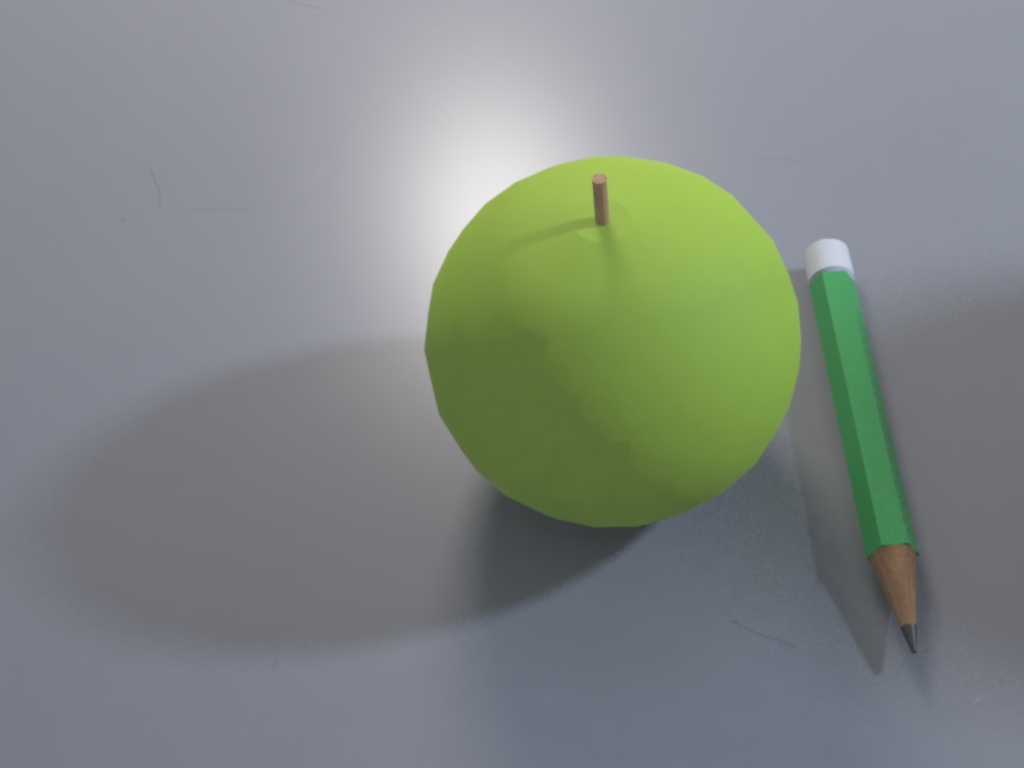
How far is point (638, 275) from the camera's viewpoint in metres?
0.269

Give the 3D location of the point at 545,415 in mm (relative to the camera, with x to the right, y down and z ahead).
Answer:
(6, 5, 271)

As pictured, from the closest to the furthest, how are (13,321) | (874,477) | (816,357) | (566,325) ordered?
(566,325), (874,477), (816,357), (13,321)

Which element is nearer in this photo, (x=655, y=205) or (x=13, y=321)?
(x=655, y=205)

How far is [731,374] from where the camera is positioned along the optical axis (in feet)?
0.893

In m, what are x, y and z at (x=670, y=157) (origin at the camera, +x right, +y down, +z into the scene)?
(0.037, -0.053, 0.377)

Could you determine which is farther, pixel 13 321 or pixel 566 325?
pixel 13 321

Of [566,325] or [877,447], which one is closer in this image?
[566,325]

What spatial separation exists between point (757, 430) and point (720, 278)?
0.095 ft

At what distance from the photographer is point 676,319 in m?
0.268

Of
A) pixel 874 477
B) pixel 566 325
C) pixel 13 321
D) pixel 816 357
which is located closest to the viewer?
pixel 566 325

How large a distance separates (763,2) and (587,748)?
211 millimetres

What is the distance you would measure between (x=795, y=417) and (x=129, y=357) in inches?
5.75

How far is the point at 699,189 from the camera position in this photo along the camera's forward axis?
0.285 m

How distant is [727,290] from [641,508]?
42 mm

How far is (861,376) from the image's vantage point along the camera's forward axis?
1.047ft

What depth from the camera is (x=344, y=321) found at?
354 mm

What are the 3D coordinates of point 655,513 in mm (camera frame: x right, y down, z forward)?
(26, 23, 287)

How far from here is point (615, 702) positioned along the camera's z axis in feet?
0.951

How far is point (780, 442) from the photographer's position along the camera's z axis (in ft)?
1.057

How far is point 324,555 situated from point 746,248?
10.4 cm

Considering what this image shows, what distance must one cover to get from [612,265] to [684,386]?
0.94 inches

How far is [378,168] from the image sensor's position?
1.260 feet
